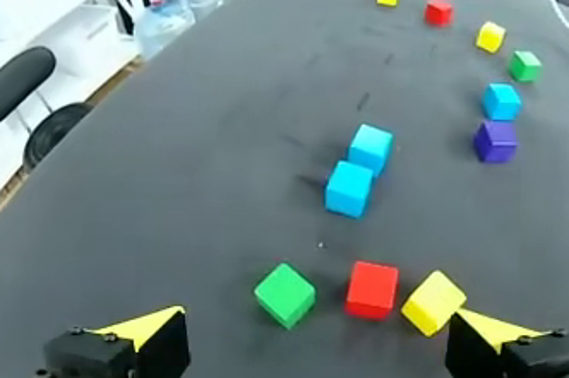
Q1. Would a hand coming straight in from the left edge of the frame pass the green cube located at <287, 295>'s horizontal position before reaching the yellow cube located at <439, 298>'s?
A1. Yes.

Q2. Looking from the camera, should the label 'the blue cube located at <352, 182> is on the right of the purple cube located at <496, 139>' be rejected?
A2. Yes.

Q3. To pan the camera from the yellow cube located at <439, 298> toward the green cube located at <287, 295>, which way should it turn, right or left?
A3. Left.

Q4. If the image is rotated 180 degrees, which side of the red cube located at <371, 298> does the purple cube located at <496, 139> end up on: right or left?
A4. Left.

